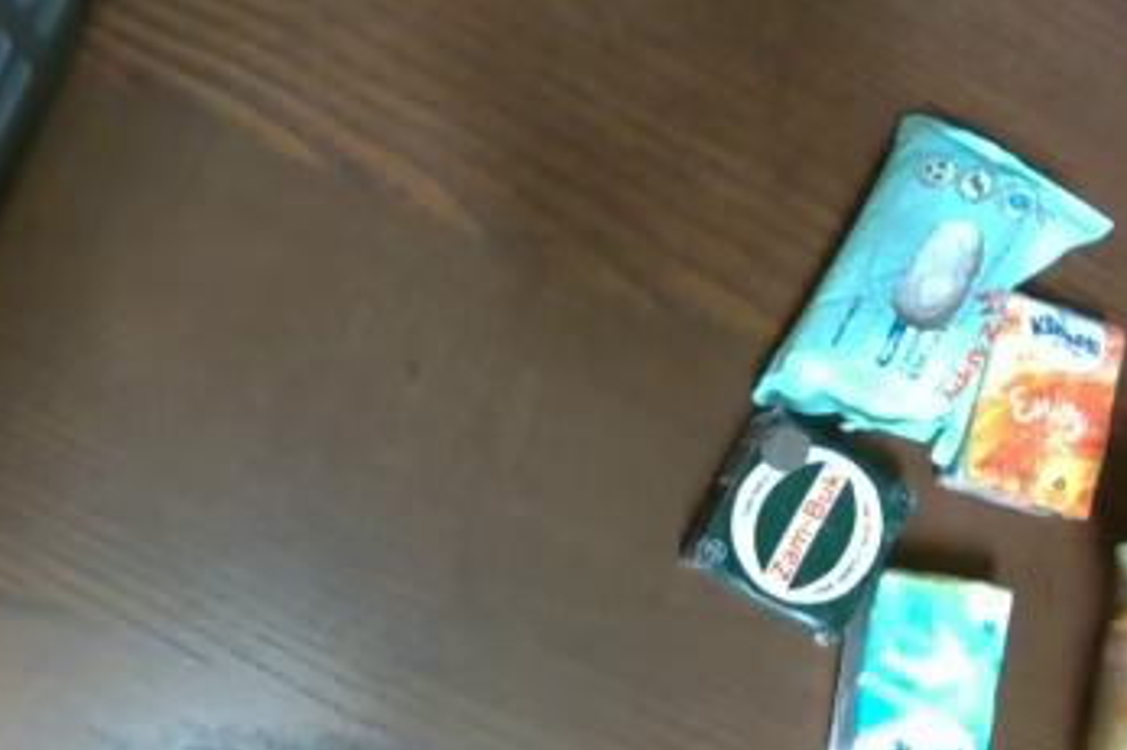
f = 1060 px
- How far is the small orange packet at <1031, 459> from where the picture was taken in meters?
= 0.380
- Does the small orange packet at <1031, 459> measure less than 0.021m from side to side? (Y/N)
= N.
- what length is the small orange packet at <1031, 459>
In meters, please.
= 0.072
